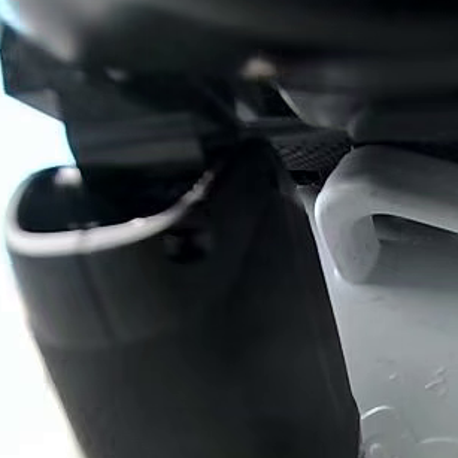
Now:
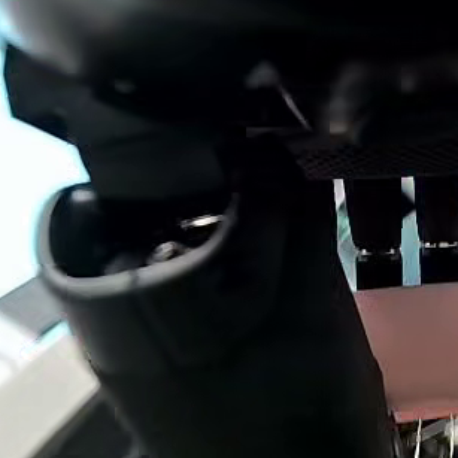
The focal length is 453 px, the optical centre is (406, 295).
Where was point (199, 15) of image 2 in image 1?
on the gripper
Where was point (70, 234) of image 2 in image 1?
on the gripper
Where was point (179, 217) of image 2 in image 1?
on the gripper
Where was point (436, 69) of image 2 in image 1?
on the gripper
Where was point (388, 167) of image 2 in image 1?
on the gripper
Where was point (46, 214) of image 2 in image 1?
on the gripper
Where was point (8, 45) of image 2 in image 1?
on the gripper
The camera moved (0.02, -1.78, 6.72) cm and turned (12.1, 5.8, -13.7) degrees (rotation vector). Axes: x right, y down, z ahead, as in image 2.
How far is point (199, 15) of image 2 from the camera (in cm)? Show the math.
Same point in image 1: it moves with the camera, so can't triangulate
Depth ≈ 4.0 cm
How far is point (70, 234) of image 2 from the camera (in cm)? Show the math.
Same point in image 1: it moves with the camera, so can't triangulate
Depth ≈ 4.9 cm
